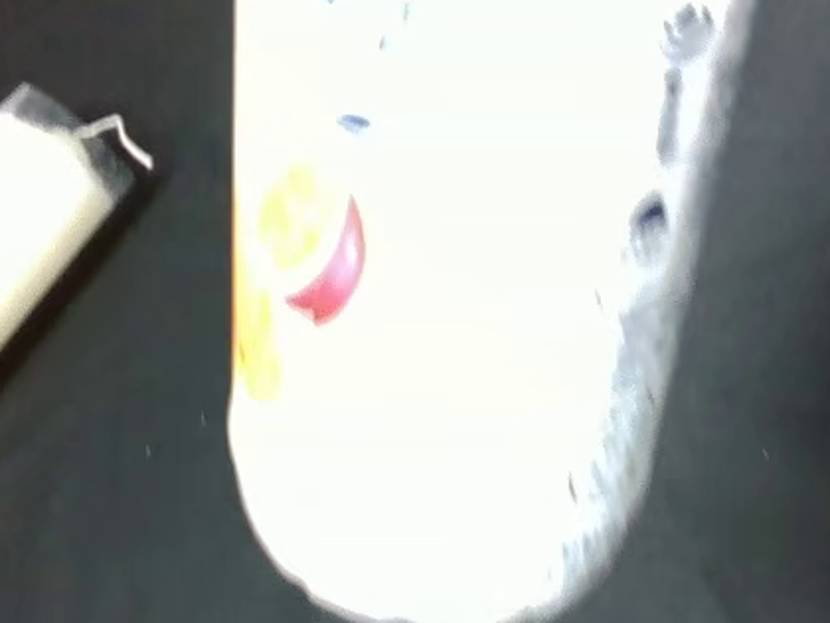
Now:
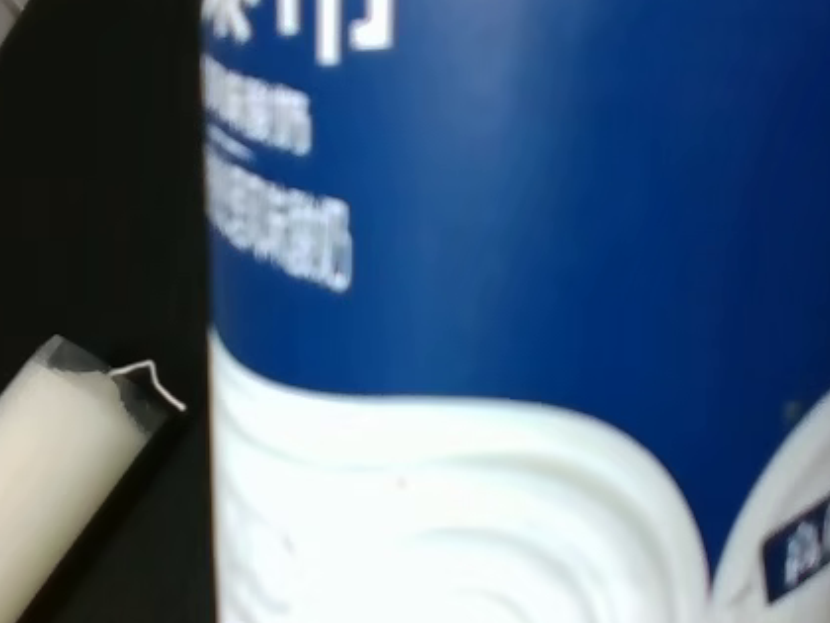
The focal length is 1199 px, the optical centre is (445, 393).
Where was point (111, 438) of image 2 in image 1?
[81, 191]
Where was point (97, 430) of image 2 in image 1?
[64, 181]
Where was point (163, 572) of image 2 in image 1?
[126, 335]
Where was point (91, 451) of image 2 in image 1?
[58, 203]
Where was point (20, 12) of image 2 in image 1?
out of view
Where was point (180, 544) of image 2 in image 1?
[144, 309]
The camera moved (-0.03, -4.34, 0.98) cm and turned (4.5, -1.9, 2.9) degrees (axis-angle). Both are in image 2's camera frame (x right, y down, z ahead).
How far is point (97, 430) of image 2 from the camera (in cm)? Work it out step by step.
Same point in image 1: (64, 181)
Lens distortion: small
With the camera's turn undone = (64, 181) rotated by (-4.5, 1.9, -2.9) degrees = (103, 297)
Parallax in y = 297 − 430 = -133 px
Pixels from centre = 297 − 393 = -96 px
Depth = (focal length × move down − pixels from centre × move ahead) ÷ parallax = (1199 × (-4.34) − (-96) × 0.98) ÷ (-133) = (-5203.66 − (-94.08)) ÷ (-133) = -5109.58 ÷ (-133) = 38.4 cm
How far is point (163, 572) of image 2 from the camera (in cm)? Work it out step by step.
Same point in image 1: (126, 335)
Lens distortion: small
With the camera's turn undone = (126, 335) rotated by (-4.5, 1.9, -2.9) degrees = (168, 444)
Parallax in y = 444 − 572 = -128 px
Pixels from centre = 444 − 393 = 51 px
Depth = (focal length × move down − pixels from centre × move ahead) ÷ parallax = (1199 × (-4.34) − 51 × 0.98) ÷ (-128) = (-5203.66 − 49.98) ÷ (-128) = -5253.64 ÷ (-128) = 41.0 cm
